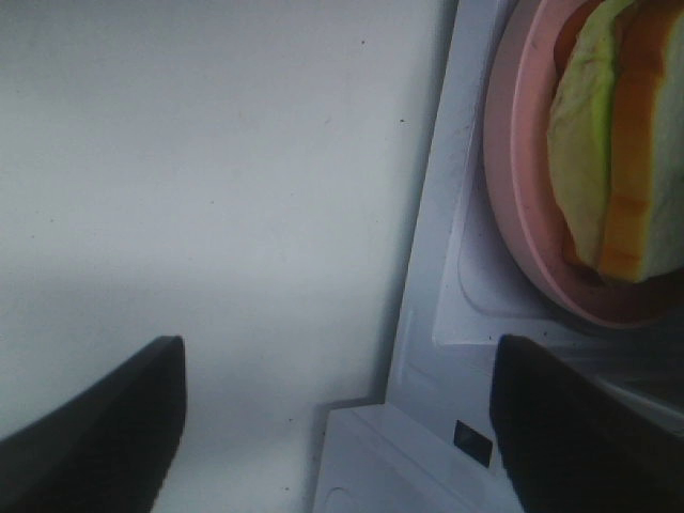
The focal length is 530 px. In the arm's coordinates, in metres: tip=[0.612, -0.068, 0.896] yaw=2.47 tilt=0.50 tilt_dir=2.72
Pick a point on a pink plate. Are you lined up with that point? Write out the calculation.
Pink plate: at (516, 207)
Going straight down, the gripper lands at: (183, 232)
Offset right in the image ~ 0.128 m
Offset up in the image ~ 0.015 m
Image right, in the arm's axes = (cos(yaw), sin(yaw)) = (cos(2.47), sin(2.47)) = (-0.783, 0.622)
Image up, in the arm's axes = (-sin(yaw), cos(yaw)) = (-0.622, -0.783)
Move = offset right * image right + offset up * image up = 0.128 * (-0.783, 0.622) + 0.015 * (-0.622, -0.783) = (-0.110, 0.068) m
Goal = tip + move = (0.612, -0.068) + (-0.110, 0.068) = (0.502, 0.000) m
Length of the move = sqrt((-0.110)**2 + 0.068**2) = 0.129 m
Lined up (within 0.02 m)? 0.129 >= 0.02, so no
